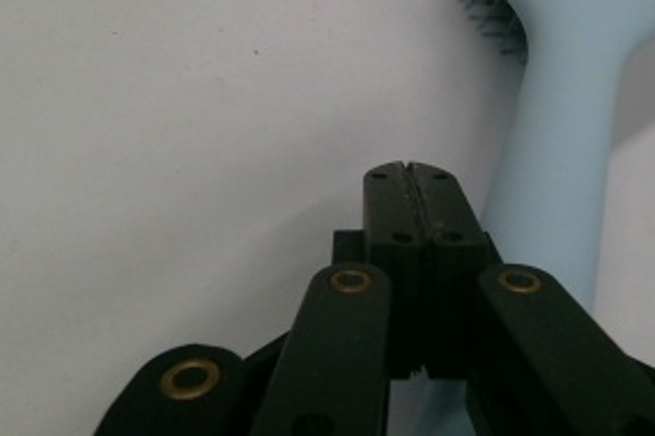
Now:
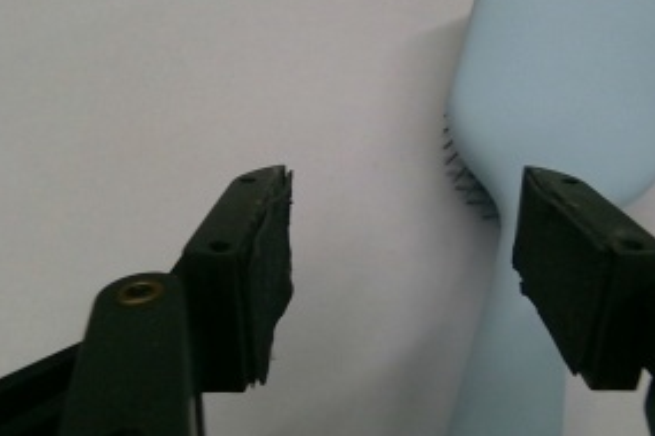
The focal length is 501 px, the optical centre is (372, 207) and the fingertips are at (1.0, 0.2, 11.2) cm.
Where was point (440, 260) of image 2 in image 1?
[449, 101]
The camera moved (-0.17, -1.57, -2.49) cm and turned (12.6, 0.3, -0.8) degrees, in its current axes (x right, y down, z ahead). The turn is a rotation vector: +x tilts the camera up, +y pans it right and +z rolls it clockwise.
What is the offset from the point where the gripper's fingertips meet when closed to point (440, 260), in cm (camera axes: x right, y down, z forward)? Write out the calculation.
Match in image 1: (449, 101)
Lens distortion: small
Without the rotation = (449, 101) rotated by (-12.6, -0.3, 0.8) degrees = (445, 214)
Parallax in y = 214 − 260 = -46 px
Pixels from centre = 214 − 207 = 7 px
Depth = (focal length × move down − pixels from centre × move ahead) / parallax = (501 × (-1.57) − 7 × (-2.49)) / (-46) = (-786.57 − (-17.43)) / (-46) = -769.14 / (-46) = 16.7 cm
Right of the camera = (x − centre x) × depth / focal length = (440 − 372) × 16.7 / 501 = 2.3 cm
Down from the camera = (y − centre y) × depth / focal length = (260 − 207) × 16.7 / 501 = 1.8 cm
From the fingertips = (right, down, depth) − fingertips = (2.3, 1.8, 16.7) − (1.0, 0.2, 11.2) = (1.3, 1.6, 5.5) cm
Between the fingers? no
